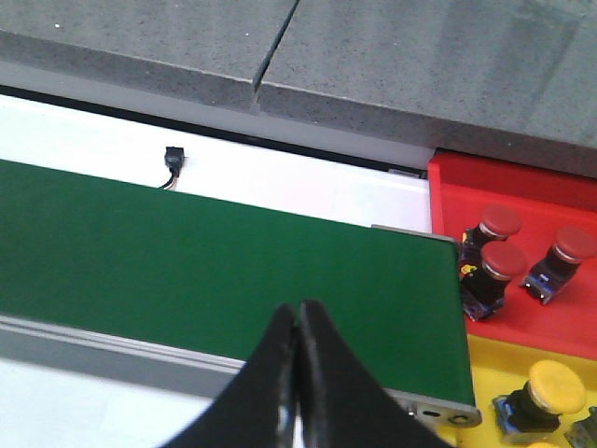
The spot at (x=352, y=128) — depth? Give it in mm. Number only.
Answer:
540
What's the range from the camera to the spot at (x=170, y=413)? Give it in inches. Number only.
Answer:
13.9
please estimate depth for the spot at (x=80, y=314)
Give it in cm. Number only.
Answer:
32.4
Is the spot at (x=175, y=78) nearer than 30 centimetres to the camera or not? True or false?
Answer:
False.
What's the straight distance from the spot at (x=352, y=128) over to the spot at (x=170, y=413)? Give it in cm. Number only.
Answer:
35.3
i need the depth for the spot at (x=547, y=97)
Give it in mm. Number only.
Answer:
568
